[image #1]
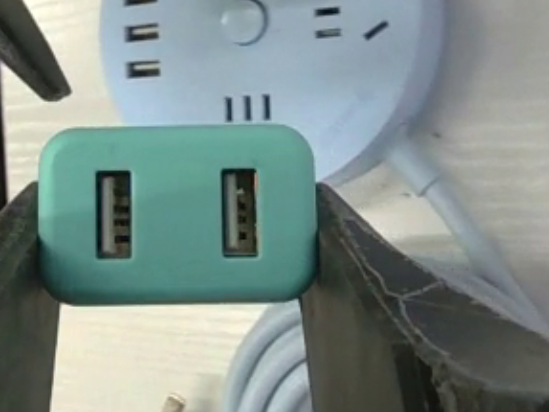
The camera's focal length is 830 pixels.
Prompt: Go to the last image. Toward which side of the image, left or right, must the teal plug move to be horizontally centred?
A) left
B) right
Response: B

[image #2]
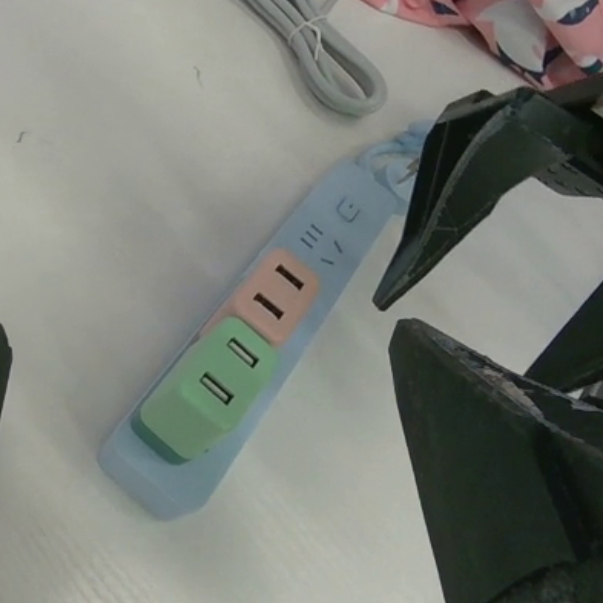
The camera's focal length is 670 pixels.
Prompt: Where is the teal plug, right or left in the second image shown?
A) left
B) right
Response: A

